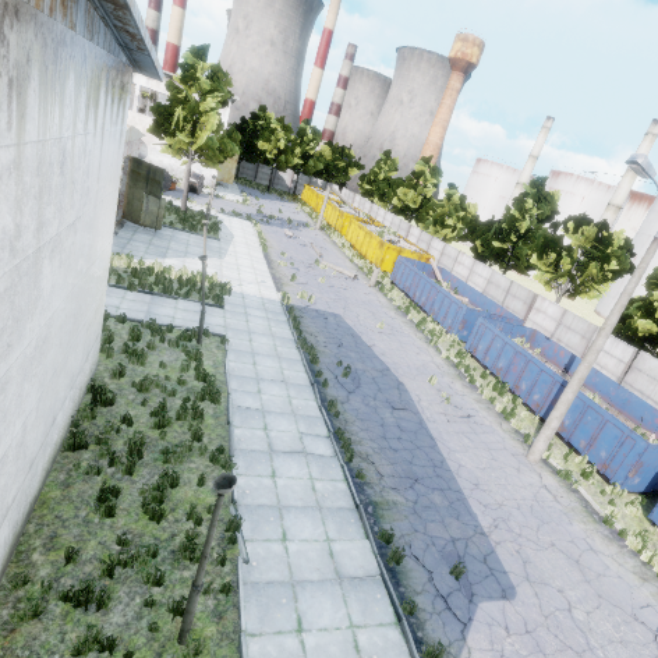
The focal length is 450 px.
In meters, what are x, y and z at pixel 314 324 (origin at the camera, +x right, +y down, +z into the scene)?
(-0.67, -0.20, 22.51)

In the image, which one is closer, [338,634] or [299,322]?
[338,634]

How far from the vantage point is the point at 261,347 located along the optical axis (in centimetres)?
1815

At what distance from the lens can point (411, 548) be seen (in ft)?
33.4

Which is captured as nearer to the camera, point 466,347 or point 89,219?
point 89,219

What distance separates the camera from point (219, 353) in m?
16.7

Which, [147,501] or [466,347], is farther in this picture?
[466,347]

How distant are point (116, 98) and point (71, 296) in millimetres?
4173

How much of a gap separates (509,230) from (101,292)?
3361cm

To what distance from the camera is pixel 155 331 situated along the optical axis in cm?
1638

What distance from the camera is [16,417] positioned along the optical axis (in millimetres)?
6620

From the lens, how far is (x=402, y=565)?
32.1ft

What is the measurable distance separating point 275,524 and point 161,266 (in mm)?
16253

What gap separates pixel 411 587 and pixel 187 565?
4.67 meters

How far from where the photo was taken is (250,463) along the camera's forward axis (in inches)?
455

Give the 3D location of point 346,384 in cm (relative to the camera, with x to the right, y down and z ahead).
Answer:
(73, 217, 1728)

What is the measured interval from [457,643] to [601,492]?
9957mm

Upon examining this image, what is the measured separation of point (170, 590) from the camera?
7882 mm

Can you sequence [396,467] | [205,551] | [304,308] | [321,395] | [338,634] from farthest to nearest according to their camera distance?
[304,308] > [321,395] > [396,467] > [338,634] > [205,551]

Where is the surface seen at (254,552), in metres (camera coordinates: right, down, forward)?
(-1.50, 4.60, 9.06)

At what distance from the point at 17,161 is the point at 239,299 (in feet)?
57.5

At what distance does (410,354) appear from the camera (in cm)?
2259

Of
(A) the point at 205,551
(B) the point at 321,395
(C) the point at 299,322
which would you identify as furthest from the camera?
(C) the point at 299,322
